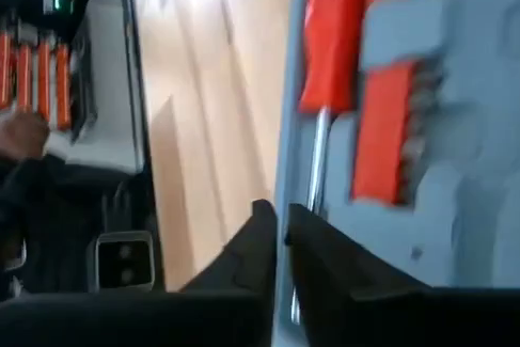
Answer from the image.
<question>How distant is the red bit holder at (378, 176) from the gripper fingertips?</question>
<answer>about 1.6 in</answer>
